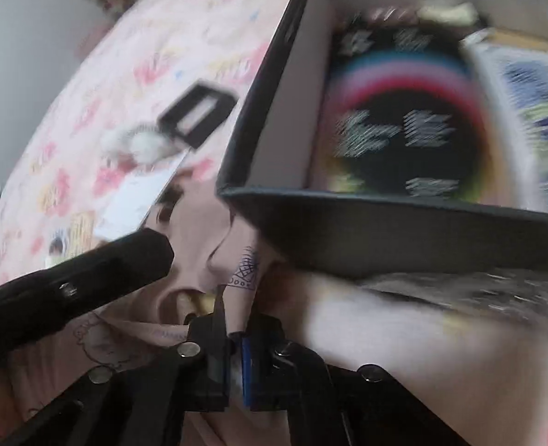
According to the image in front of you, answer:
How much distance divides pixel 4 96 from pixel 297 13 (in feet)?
6.971

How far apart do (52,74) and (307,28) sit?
87.18 inches

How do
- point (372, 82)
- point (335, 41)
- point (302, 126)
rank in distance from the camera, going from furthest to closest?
point (335, 41), point (372, 82), point (302, 126)

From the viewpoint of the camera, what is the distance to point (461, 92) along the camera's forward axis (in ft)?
0.421

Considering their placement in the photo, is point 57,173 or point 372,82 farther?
point 57,173

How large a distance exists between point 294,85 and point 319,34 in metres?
0.072

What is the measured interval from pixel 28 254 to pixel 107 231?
9.46 inches

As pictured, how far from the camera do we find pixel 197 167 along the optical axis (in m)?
0.231

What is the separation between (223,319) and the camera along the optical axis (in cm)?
9.9

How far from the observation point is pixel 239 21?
33.5cm

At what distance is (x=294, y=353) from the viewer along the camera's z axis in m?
0.085

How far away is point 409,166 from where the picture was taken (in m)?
0.128

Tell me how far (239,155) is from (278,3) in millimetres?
337

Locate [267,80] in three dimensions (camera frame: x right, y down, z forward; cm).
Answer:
(-0.1, -5.5, 10.1)

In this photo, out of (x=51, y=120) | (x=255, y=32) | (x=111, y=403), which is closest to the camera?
(x=111, y=403)

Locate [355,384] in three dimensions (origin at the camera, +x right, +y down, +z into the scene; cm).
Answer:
(2.6, 4.7, 7.3)

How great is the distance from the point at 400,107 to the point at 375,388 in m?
0.139

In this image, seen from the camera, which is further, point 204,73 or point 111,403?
point 204,73

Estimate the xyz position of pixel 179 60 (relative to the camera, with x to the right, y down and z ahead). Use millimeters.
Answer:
(-139, -251, 373)

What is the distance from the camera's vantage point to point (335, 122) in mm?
154

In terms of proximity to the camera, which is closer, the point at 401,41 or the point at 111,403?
the point at 111,403

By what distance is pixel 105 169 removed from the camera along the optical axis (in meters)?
0.312

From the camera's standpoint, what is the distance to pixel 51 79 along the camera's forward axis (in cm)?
137.7
